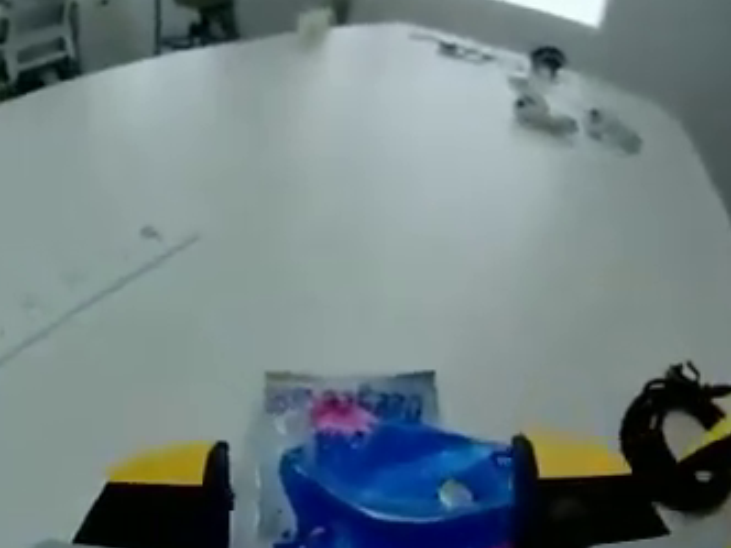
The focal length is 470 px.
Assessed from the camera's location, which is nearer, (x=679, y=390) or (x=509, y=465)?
(x=509, y=465)

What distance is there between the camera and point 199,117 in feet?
1.994

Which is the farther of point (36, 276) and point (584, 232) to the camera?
point (584, 232)

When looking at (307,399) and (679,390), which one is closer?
(307,399)

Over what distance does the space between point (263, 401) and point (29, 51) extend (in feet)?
9.720

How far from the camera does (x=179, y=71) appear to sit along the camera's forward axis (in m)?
0.792

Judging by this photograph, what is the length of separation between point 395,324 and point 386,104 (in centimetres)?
51.8

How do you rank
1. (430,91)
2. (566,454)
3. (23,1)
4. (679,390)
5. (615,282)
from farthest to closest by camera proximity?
(23,1) > (430,91) > (615,282) > (679,390) > (566,454)

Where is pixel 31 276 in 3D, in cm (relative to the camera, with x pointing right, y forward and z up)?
(-27.1, 31.1, -0.7)

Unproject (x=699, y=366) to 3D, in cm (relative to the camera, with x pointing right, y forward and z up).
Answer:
(29.5, 33.2, -8.7)

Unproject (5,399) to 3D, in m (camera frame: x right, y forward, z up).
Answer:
(-0.225, 0.222, -0.084)

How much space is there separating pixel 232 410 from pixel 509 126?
2.224 feet

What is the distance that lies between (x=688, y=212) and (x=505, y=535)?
0.634 meters

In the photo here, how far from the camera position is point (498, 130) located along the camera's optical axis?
72.6 cm

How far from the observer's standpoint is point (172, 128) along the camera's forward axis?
56.3 cm

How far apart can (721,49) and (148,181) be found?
219.7 cm

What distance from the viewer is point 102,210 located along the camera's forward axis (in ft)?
1.304

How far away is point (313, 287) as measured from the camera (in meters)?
0.357

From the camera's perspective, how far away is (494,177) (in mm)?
571

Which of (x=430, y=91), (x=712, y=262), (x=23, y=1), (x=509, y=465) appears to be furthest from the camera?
(x=23, y=1)

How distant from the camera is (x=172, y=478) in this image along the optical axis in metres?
0.077

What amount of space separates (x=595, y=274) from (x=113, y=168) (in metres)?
0.528

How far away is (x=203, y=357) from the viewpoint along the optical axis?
0.286 metres
